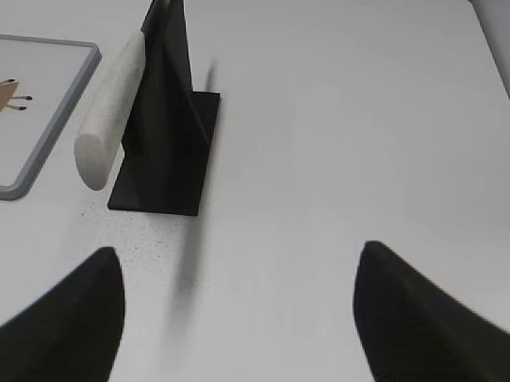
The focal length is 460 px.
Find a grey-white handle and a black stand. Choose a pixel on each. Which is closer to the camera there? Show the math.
Grey-white handle: pixel (99, 136), depth ≈ 25.1 cm
Black stand: pixel (166, 142), depth ≈ 38.7 cm
Depths: 25.1 < 38.7
Closer: grey-white handle
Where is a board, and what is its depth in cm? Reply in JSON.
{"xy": [13, 89], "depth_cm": 49.0}
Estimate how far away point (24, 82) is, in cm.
49.6
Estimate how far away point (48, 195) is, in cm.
41.2
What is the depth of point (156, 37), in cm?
35.0
